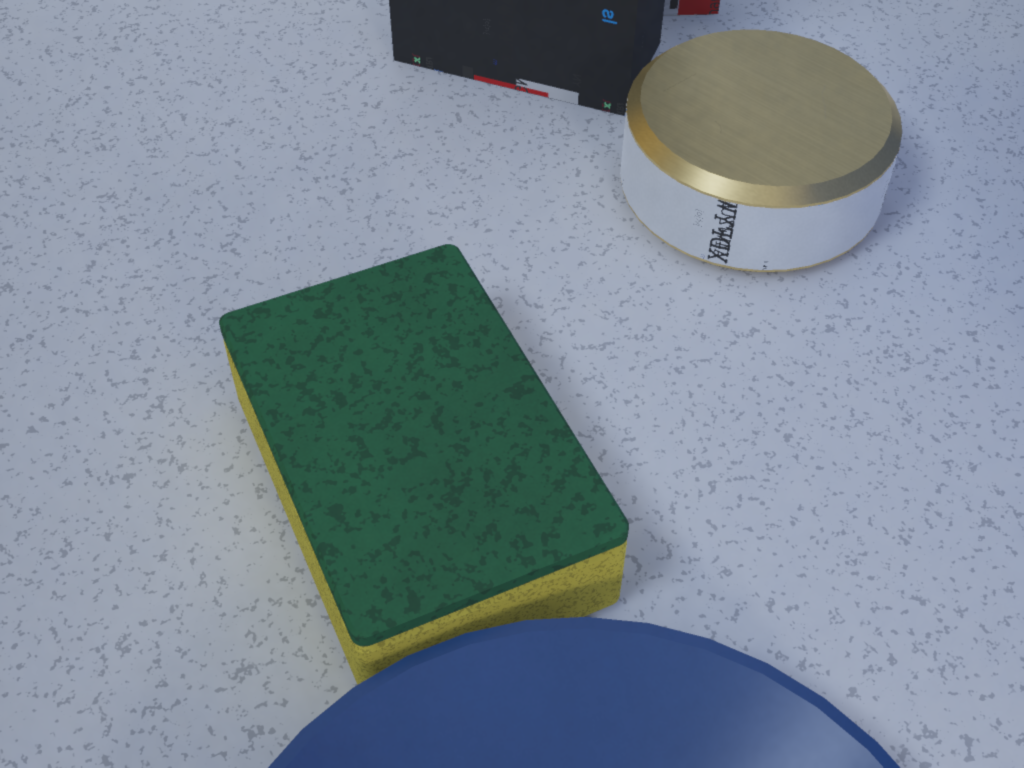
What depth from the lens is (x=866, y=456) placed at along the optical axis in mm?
349

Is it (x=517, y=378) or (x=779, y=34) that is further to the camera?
(x=779, y=34)

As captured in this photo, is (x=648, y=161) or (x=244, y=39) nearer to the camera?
(x=648, y=161)

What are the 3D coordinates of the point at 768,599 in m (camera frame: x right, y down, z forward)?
(0.065, 0.054, 0.320)

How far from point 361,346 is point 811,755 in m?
0.147

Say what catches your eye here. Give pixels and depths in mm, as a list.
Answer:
- can (758, 150): 377 mm

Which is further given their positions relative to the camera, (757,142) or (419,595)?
(757,142)

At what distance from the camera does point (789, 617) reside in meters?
0.317

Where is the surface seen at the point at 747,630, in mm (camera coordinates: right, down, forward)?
(58, 61, 314)

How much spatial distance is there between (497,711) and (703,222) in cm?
16.6

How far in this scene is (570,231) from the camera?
0.405 m

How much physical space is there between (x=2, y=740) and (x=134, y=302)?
0.140 m

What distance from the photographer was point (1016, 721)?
0.299 meters

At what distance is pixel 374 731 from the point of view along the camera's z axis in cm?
27.7

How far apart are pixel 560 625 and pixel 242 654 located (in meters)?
0.080

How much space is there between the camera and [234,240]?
1.319 feet

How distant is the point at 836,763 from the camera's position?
0.272 meters

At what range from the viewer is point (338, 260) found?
1.301 feet
